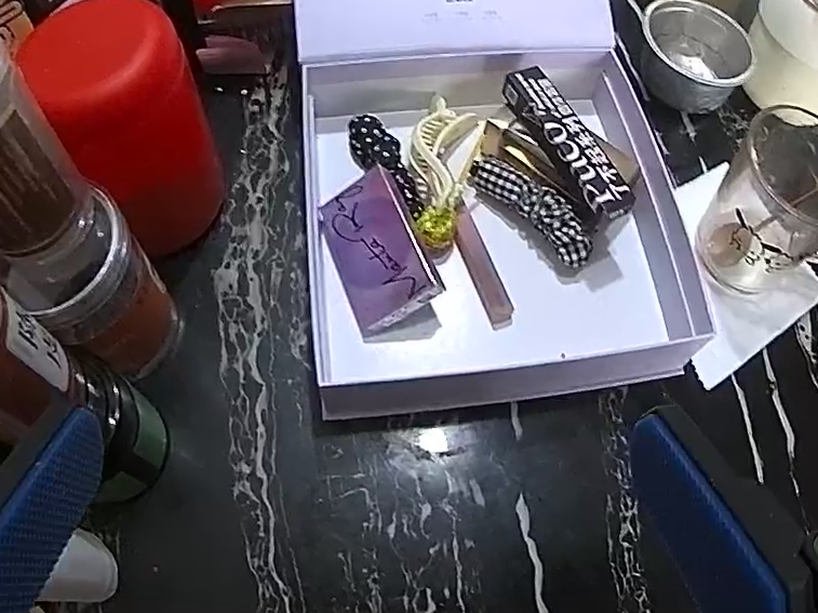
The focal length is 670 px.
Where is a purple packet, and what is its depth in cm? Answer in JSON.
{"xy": [380, 258], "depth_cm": 38.6}
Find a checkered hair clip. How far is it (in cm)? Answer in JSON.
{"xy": [526, 204], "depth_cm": 40.8}
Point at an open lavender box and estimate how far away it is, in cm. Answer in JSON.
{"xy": [505, 396], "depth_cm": 35.6}
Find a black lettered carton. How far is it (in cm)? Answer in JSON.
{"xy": [570, 145], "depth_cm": 38.7}
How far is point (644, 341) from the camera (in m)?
0.380
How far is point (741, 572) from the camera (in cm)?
6.6
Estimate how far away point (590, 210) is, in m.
0.374
